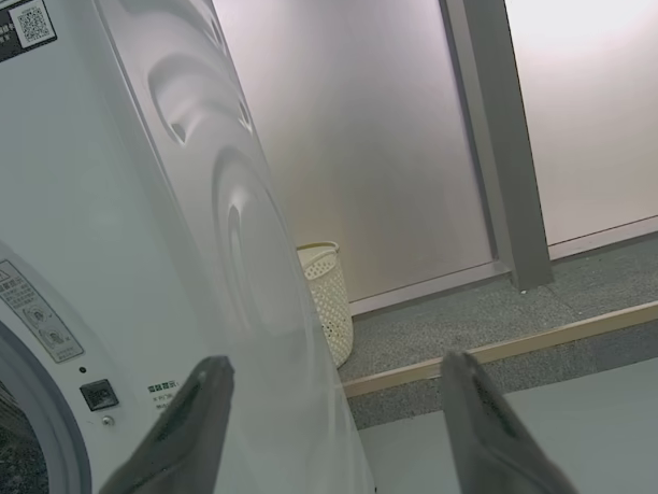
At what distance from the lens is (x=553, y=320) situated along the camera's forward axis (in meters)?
1.073

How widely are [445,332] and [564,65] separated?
684 mm

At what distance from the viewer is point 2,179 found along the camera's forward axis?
0.339 m

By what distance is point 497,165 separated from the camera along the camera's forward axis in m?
1.220

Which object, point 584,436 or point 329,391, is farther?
point 584,436

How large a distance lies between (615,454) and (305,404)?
56.8 centimetres

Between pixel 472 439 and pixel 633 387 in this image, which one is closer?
pixel 472 439

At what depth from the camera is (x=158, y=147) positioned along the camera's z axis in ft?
1.240

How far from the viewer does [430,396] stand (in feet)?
3.577

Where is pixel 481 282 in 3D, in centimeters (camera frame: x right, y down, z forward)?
(38.9, 9.3, 135.4)

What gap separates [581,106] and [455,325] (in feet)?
2.000

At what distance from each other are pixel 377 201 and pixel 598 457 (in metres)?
0.788

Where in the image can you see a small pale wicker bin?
(328, 299)

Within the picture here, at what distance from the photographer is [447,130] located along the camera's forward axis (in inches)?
52.92

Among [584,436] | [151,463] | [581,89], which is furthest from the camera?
[581,89]

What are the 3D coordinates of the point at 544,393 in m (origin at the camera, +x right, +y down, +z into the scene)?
(0.433, 0.295, 1.039)

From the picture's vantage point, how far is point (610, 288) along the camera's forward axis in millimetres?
1117

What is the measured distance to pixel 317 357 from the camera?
0.725 metres
